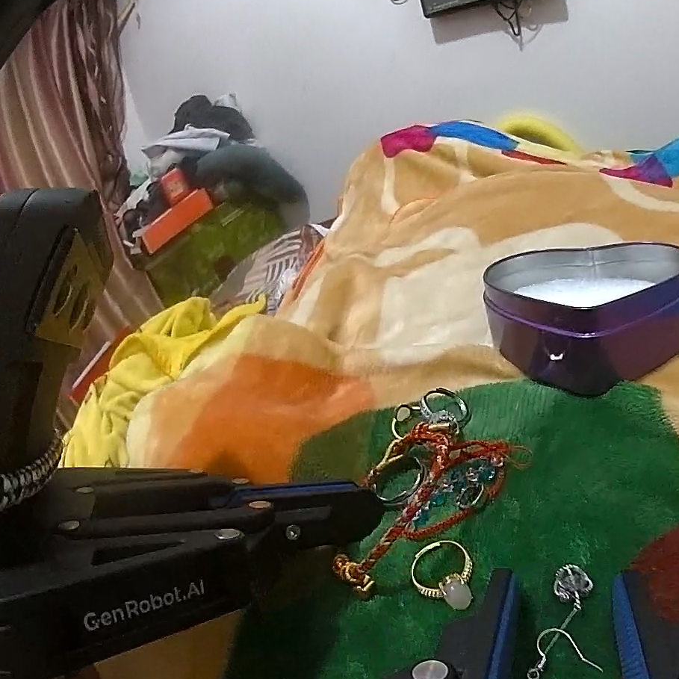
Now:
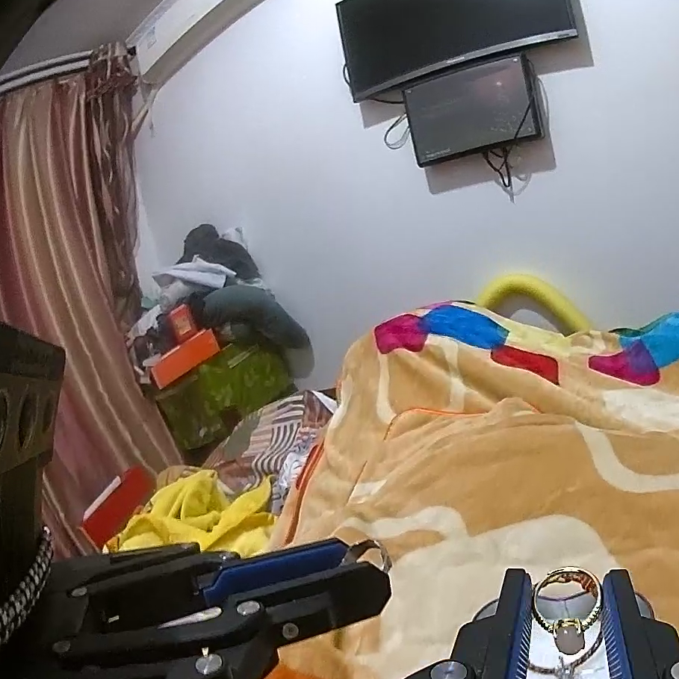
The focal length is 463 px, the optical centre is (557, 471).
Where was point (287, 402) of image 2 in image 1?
[284, 240]
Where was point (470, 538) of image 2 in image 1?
[484, 247]
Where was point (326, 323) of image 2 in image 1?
[322, 177]
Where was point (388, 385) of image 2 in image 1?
[394, 183]
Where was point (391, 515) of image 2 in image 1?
[399, 246]
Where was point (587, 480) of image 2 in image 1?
[608, 201]
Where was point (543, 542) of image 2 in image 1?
[563, 243]
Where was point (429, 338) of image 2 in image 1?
[438, 139]
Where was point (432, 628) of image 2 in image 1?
[440, 311]
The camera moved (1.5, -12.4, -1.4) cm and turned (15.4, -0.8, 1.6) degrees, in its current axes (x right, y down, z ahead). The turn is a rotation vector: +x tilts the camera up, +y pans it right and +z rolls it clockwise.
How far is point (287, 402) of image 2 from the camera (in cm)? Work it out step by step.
Match in image 1: (284, 240)
Lens distortion: too large to triangulate
Depth by eye ≈ 109.3 cm
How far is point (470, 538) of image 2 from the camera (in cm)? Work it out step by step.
Match in image 1: (484, 247)
Lens distortion: too large to triangulate
Depth by eye ≈ 34.7 cm
